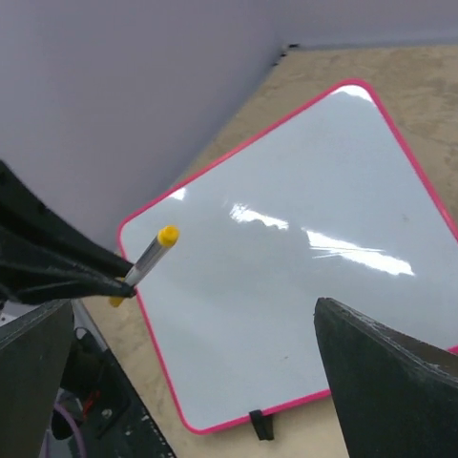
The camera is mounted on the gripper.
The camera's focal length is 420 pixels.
1. A crop window starts centred on the image; to bring it closer to the board seen at (x=320, y=286), should it slide right or left?
Right.
2. If you were moving the marker seen at (x=151, y=253) instead, would you move it left or right, as the camera sees it, to put it dead centre?
Right.
3. If the image is split into two equal columns numbered 0 and 1 from the right, which holds the marker seen at (x=151, y=253), column 1 or column 0?
Column 1.
